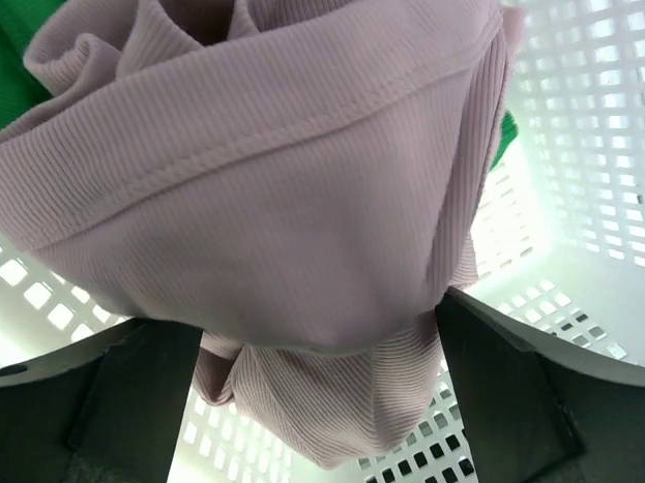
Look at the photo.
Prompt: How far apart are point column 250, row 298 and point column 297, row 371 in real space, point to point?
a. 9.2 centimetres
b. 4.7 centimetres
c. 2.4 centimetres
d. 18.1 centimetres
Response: b. 4.7 centimetres

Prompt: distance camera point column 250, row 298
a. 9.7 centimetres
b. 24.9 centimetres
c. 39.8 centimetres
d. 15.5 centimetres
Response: a. 9.7 centimetres

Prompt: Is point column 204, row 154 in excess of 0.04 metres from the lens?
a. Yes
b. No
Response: a. Yes

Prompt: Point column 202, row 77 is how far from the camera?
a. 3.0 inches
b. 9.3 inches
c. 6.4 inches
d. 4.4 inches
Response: a. 3.0 inches

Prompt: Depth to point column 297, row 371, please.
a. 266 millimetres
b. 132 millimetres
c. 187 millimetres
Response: b. 132 millimetres

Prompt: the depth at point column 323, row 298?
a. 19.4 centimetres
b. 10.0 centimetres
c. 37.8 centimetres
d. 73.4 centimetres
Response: b. 10.0 centimetres

